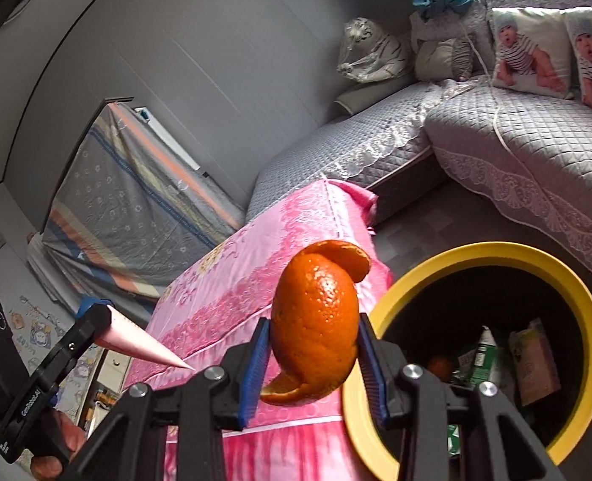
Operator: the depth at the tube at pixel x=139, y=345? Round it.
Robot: 15 centimeters from the camera.
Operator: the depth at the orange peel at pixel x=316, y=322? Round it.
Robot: 10 centimeters from the camera.
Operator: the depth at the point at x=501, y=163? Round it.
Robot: 54 centimeters from the camera.
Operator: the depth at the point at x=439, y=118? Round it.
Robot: 80 centimeters from the camera.
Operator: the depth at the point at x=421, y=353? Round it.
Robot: 29 centimeters from the camera.
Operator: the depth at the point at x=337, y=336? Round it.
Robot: 9 centimeters from the camera.
